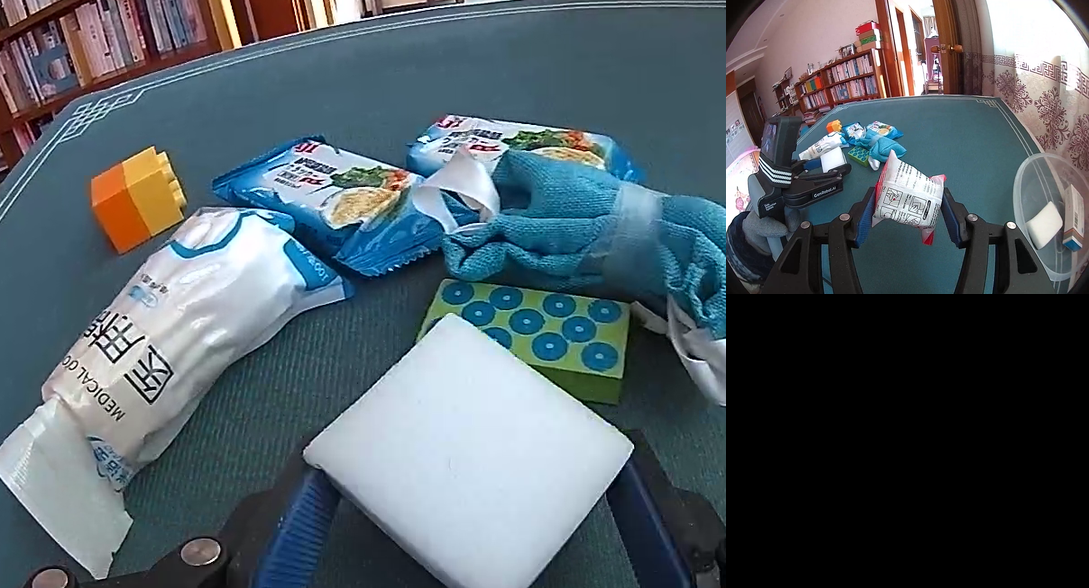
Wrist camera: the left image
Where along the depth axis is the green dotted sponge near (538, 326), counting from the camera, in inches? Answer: 6.1 in
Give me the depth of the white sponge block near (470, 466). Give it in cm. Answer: 9.9 cm
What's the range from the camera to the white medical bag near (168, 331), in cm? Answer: 15.8 cm
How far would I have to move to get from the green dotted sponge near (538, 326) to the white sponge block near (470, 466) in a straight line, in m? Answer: 0.068 m
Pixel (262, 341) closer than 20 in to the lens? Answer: Yes
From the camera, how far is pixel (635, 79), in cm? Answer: 28.2 cm
